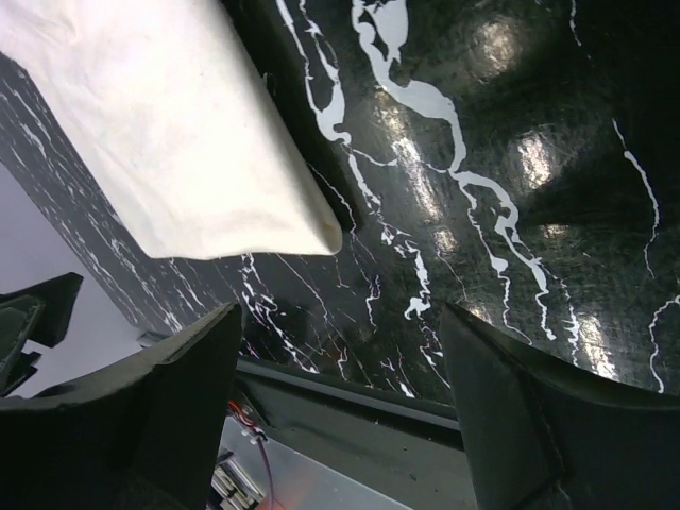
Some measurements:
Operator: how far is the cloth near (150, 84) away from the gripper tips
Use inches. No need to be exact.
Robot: 7 inches
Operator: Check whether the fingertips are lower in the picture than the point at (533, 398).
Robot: no
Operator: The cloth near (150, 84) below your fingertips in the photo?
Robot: no
